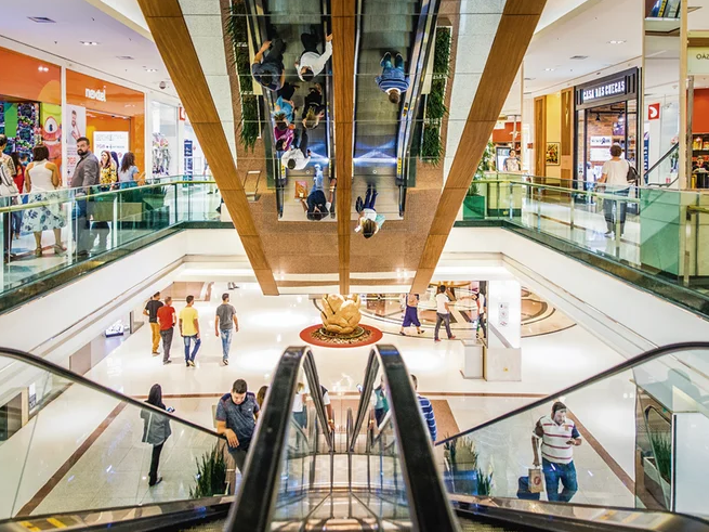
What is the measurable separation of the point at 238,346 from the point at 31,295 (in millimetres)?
9231

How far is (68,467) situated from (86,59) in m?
13.8

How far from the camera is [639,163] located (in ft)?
35.9

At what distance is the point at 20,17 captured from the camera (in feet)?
35.4

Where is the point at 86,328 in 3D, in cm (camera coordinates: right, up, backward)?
(-335, -78, -765)

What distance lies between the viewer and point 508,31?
5.28m

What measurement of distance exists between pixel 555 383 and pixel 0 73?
1257 centimetres

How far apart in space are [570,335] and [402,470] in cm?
1595

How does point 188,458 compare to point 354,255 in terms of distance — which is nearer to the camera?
point 188,458

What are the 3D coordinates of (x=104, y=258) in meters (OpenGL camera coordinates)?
(-3.44, 0.10, -8.42)

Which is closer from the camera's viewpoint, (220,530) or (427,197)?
(220,530)

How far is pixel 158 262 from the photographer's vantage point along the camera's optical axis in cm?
1090

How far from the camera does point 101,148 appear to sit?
1987 centimetres

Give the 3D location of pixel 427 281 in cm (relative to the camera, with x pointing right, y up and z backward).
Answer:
(135, -28, -1157)

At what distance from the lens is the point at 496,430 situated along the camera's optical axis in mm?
5230

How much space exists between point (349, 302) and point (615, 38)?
8799 millimetres

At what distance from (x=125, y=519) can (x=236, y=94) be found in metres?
4.27

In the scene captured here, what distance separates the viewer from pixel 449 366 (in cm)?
1401

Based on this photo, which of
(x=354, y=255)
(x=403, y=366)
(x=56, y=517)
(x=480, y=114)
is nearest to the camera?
(x=403, y=366)

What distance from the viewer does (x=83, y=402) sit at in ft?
15.2

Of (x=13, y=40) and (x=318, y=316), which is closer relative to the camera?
(x=13, y=40)

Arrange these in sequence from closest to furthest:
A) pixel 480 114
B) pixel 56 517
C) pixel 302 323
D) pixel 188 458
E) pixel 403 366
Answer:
pixel 403 366 < pixel 56 517 < pixel 188 458 < pixel 480 114 < pixel 302 323

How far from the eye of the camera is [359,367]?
45.1 feet
